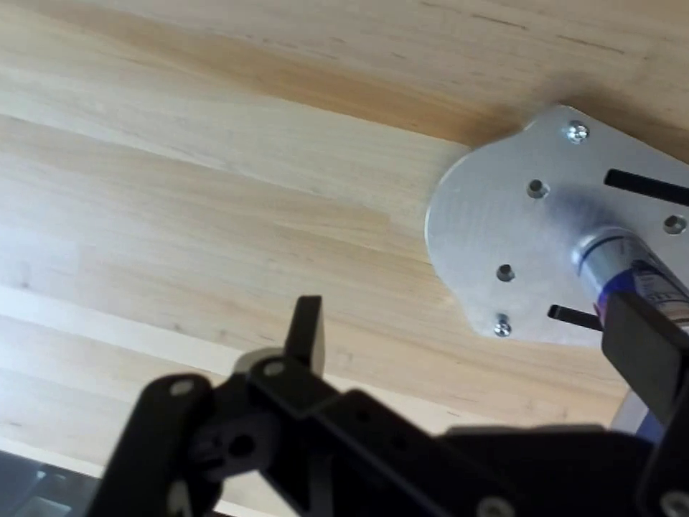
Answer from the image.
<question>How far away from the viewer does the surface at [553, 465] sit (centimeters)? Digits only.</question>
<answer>8.8</answer>
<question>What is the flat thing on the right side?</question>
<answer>It is a silver metal plate with screws, holes and slots.</answer>
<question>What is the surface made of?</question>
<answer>It is a light-coloured wooden surface with visible grain.</answer>
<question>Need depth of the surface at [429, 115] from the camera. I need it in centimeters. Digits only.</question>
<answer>39.7</answer>
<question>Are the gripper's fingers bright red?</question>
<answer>No, the gripper's fingers are black.</answer>
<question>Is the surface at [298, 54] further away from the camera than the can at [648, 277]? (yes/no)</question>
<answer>Yes</answer>
